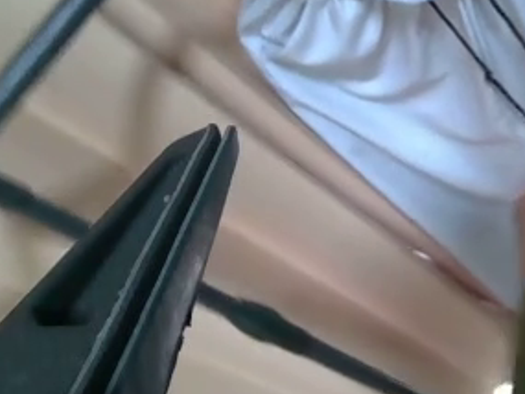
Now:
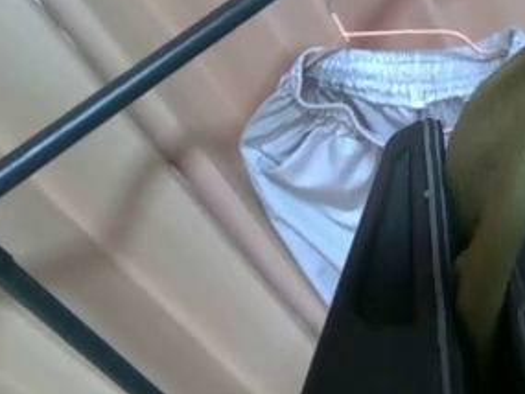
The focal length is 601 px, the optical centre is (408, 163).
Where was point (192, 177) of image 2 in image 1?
[198, 78]
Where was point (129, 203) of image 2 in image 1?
[142, 117]
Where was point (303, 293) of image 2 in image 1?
[344, 176]
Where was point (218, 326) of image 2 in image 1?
[266, 222]
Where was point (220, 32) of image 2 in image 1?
out of view
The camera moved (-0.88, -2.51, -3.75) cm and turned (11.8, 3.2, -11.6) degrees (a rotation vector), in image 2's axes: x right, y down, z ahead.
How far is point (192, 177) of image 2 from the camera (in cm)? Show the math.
In image 1: (198, 78)
Lens distortion: small
Corrected for the turn = (198, 78) rotated by (-11.8, -3.2, 11.6) degrees = (172, 157)
Shift in x = 172 - 192 = -20 px
Pixels from centre = 172 - 408 = -236 px
Depth = (focal length · move right - pixels from centre · move ahead) / shift = (601 · (-0.88) - (-236) · (-3.75)) / (-20) = (-528.88 - 885) / (-20) = -1413.88 / (-20) = 70.7 cm
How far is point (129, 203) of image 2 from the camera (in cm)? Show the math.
In image 1: (142, 117)
Lens distortion: small
Corrected for the turn = (142, 117) rotated by (-11.8, -3.2, 11.6) degrees = (105, 183)
Shift in x = 105 - 129 = -24 px
Pixels from centre = 105 - 408 = -303 px
Depth = (focal length · move right - pixels from centre · move ahead) / shift = (601 · (-0.88) - (-303) · (-3.75)) / (-24) = (-528.88 - 1136.25) / (-24) = -1665.13 / (-24) = 69.4 cm
